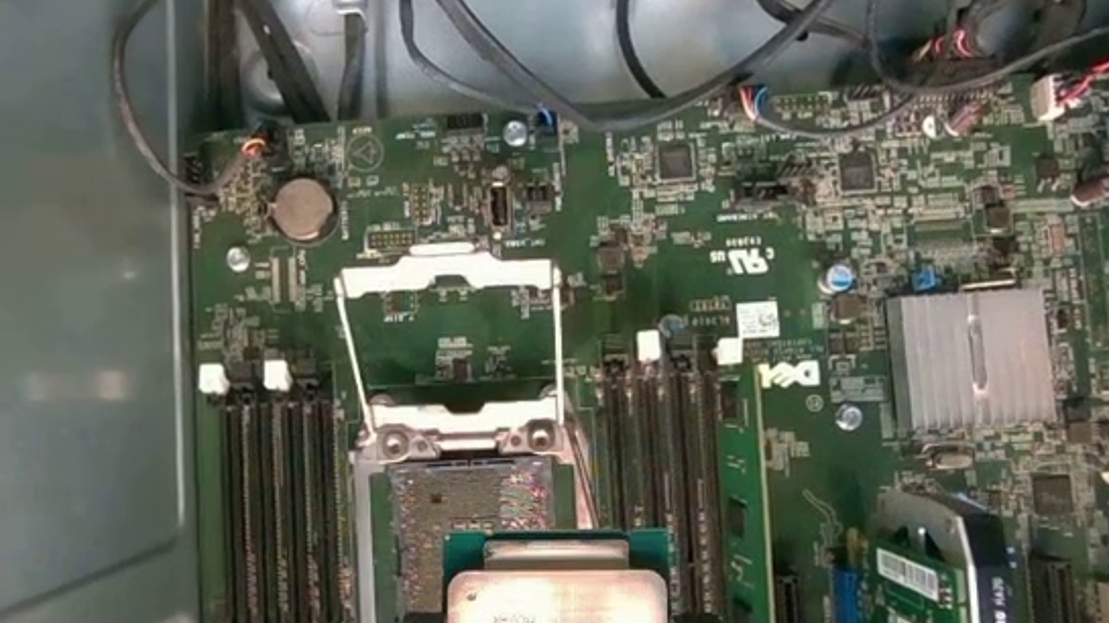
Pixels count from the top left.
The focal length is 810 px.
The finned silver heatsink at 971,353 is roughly 4.6 cm across.
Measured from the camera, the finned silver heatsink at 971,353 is 24.5 cm away.
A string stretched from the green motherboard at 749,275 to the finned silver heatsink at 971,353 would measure 7.0 cm.
